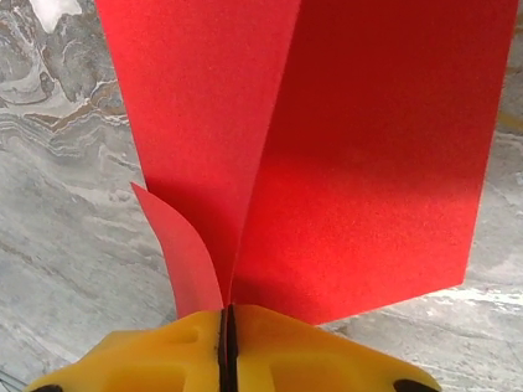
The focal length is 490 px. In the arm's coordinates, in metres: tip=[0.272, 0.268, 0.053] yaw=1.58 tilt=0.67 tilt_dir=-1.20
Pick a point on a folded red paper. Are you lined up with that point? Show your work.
Folded red paper: at (320, 72)
Spot straight below the gripper: (311, 223)
Gap right in the picture ≈ -0.003 m
Gap up in the picture ≈ 0.039 m
Picture right, in the arm's axes = (cos(yaw), sin(yaw)) = (cos(1.58), sin(1.58)) = (-0.009, 1.000)
Picture up, in the arm's axes = (-sin(yaw), cos(yaw)) = (-1.000, -0.009)
Move = gap right * picture right + gap up * picture up = -0.003 * (-0.009, 1.000) + 0.039 * (-1.000, -0.009) = (-0.039, -0.003) m
Target = tip + move = (0.272, 0.268) + (-0.039, -0.003) = (0.233, 0.265) m
Distance to move = sqrt((-0.039)^2 + (-0.003)^2) = 0.039 m
Lined up (within 0.02 m)? 0.039 >= 0.02, so no
